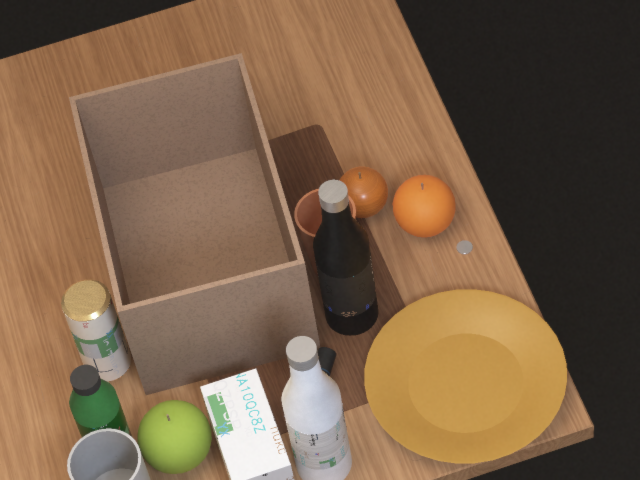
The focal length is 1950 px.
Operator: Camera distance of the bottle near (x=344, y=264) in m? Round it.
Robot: Roughly 2.1m.
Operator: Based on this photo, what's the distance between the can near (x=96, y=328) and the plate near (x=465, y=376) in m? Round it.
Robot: Roughly 0.4m.
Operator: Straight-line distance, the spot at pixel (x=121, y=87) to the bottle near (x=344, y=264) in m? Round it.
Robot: Roughly 0.3m.
